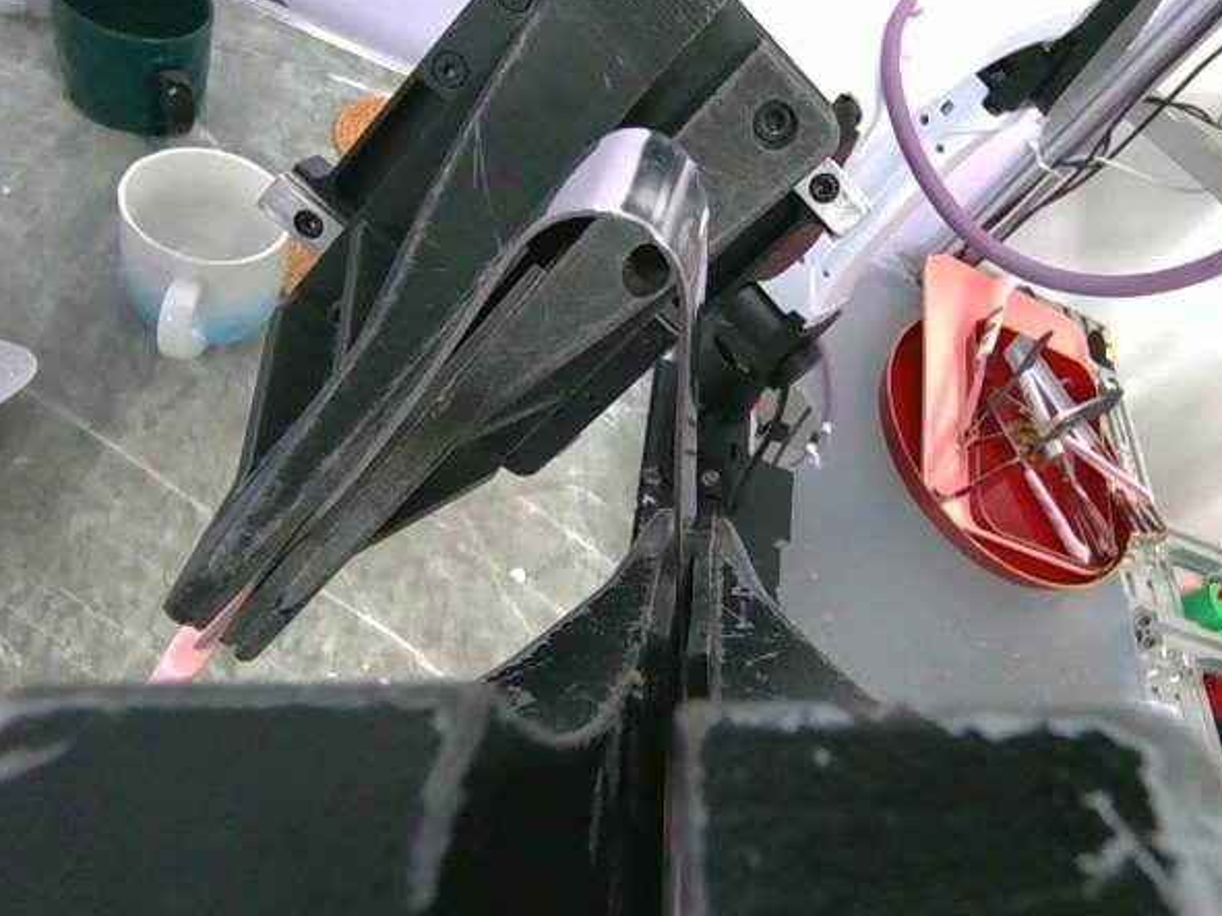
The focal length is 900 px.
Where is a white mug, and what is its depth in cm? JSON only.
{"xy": [187, 222], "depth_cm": 53.5}
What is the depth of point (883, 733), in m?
0.033
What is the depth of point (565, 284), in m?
0.135
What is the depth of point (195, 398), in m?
0.536
